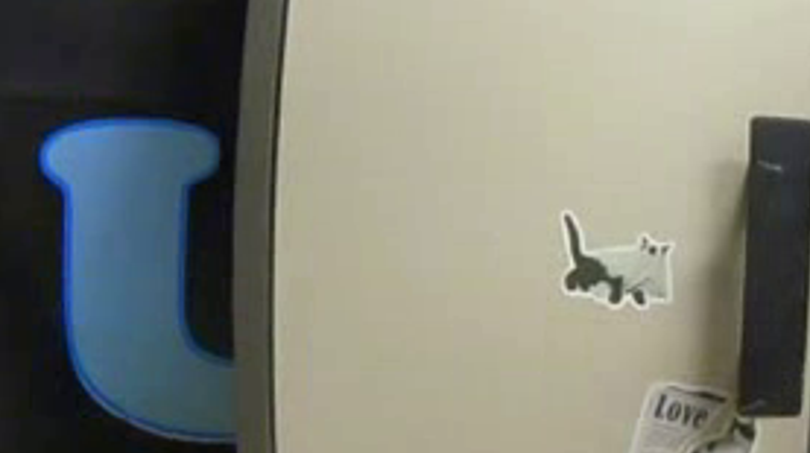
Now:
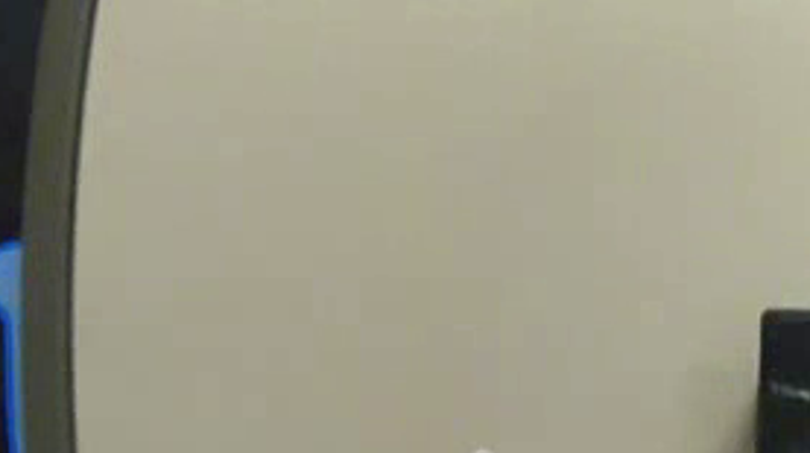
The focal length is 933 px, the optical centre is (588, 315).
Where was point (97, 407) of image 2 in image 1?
[294, 187]
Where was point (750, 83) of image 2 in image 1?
[739, 11]
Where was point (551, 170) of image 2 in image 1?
[614, 36]
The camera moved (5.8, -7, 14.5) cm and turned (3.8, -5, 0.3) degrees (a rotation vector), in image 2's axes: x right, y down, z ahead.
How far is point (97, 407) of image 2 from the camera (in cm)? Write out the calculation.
Same point in image 1: (294, 187)
Lens distortion: too large to triangulate
Depth by eye ≈ 26.2 cm
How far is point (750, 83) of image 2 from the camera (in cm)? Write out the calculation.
Same point in image 1: (739, 11)
Lens distortion: too large to triangulate
Depth by eye ≈ 27.5 cm
